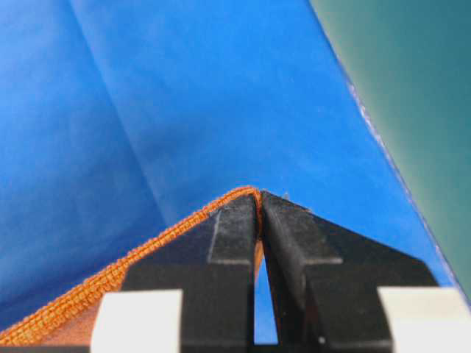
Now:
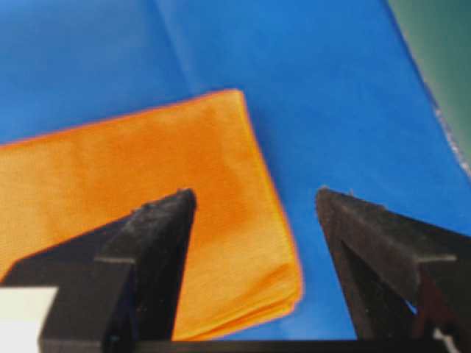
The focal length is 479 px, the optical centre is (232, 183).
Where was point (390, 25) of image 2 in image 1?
out of view
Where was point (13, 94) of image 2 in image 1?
out of view
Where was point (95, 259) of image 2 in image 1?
on the gripper
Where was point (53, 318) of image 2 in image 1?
on the gripper
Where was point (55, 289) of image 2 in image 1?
on the gripper
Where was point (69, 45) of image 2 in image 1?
out of view
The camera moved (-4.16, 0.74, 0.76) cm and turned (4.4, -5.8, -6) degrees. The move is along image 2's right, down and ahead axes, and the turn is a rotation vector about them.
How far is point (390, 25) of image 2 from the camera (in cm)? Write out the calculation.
In image 1: out of view, so can't triangulate
Depth ≈ 36.7 cm
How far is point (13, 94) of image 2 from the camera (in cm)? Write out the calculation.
In image 1: out of view, so can't triangulate
Depth ≈ 30.8 cm
